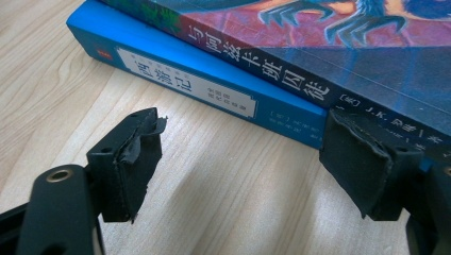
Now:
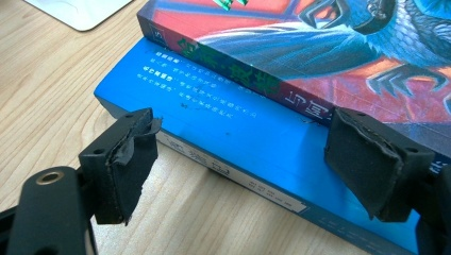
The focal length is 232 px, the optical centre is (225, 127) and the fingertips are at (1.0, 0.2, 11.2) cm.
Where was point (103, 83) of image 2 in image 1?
[76, 13]
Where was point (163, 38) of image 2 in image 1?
out of view
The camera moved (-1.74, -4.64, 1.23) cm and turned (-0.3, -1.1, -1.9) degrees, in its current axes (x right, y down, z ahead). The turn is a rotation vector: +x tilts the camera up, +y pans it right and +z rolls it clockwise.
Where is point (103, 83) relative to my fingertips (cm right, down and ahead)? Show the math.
Same point in image 1: (76, 13)
Lens distortion: small
With the camera's turn undone = (76, 13) rotated by (0.3, 1.1, 1.9) degrees = (86, 8)
Parallax in y = 8 - 83 = -75 px
Pixels from centre = 8 - 127 = -119 px
Depth = (focal length · move down - pixels from centre · move ahead) / parallax = (232 · (-4.64) - (-119) · 1.23) / (-75) = (-1076.48 - (-146.37)) / (-75) = -930.11 / (-75) = 12.4 cm
Right of the camera = (x - centre x) · depth / focal length = (103 - 225) · 12.4 / 232 = -6.5 cm
Down from the camera = (y - centre y) · depth / focal length = (83 - 127) · 12.4 / 232 = -2.4 cm
From the fingertips = (right, down, depth) - fingertips = (-6.5, -2.4, 12.4) - (1.0, 0.2, 11.2) = (-7.5, -2.6, 1.2) cm
If I closed now, would that point be between the fingertips? no
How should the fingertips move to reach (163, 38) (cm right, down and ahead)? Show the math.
Same point in image 1: out of view, so can't triangulate
Depth by eye ≈ 12.5 cm
Right of the camera = (x - centre x) · depth / focal length = (163 - 225) · 12.5 / 232 = -3.3 cm
Down from the camera = (y - centre y) · depth / focal length = (38 - 127) · 12.5 / 232 = -4.8 cm
From the fingertips = (right, down, depth) - fingertips = (-3.3, -4.8, 12.5) - (1.0, 0.2, 11.2) = (-4.3, -5.0, 1.3) cm
If I closed now, would that point be between the fingertips? no
